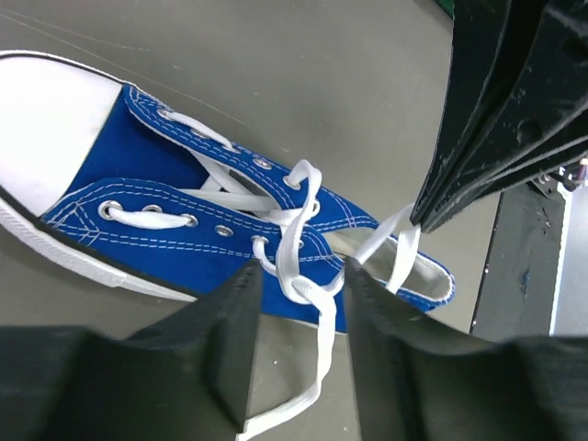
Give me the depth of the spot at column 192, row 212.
Around 16.6 cm.
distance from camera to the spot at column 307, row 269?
Around 19.8 cm.
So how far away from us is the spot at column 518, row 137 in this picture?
Around 12.0 cm.
